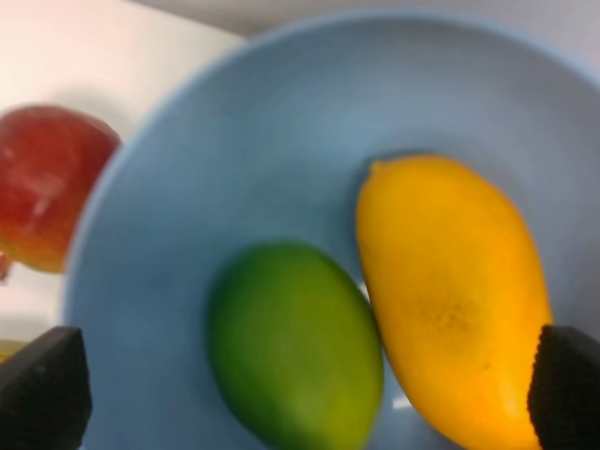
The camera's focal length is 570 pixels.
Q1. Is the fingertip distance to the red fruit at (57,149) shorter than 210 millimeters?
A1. Yes.

